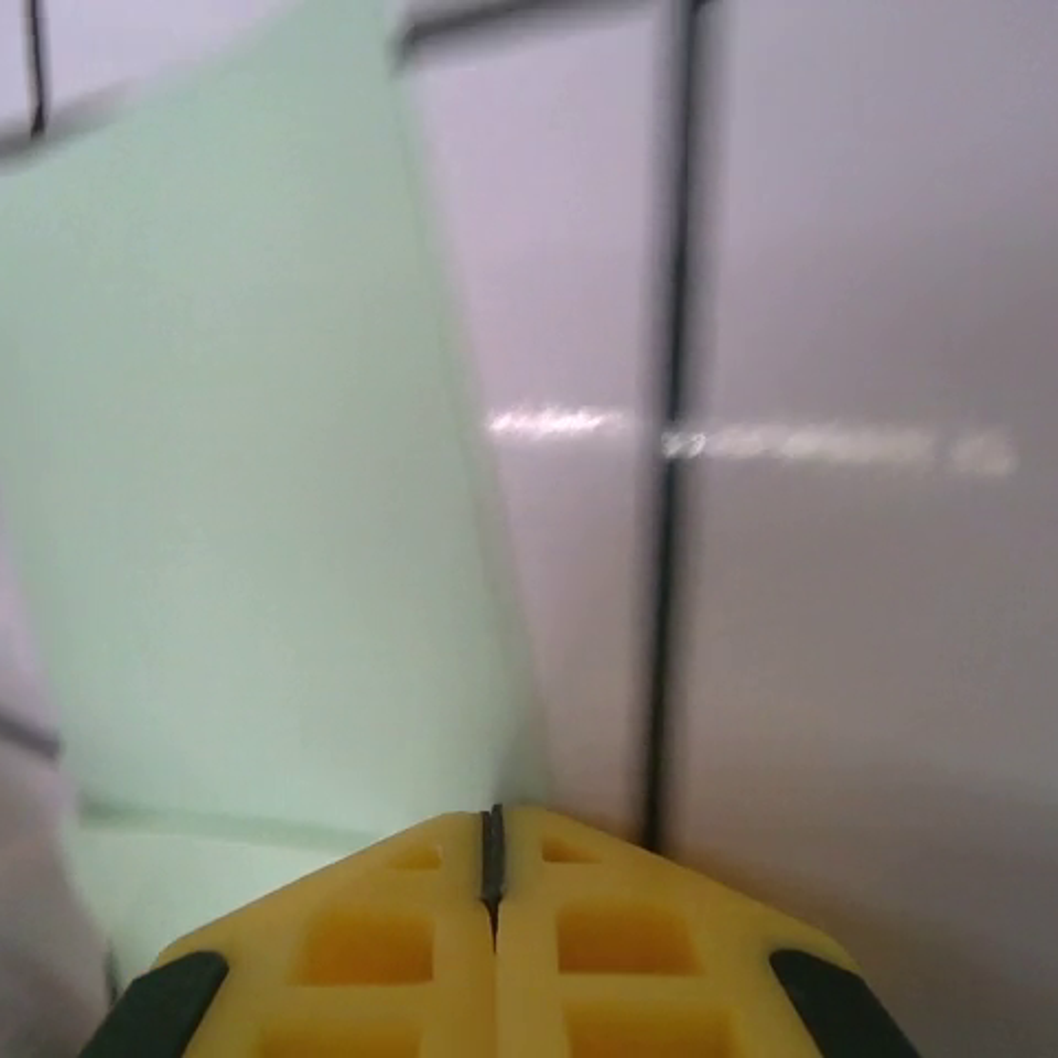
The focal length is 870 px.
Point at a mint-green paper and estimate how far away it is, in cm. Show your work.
Pixel: (203, 314)
Endpoints: (154, 101), (325, 824)
Apparent size = √((325 - 154)² + (824 - 101)²) = 743 px
Real size ≈ 9.6 cm
Depth = focal length · real size / apparent size = 870 · 9.6 / 743 = 11.2 cm
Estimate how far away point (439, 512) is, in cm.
9.5
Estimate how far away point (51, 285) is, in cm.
13.1
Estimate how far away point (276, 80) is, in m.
0.099
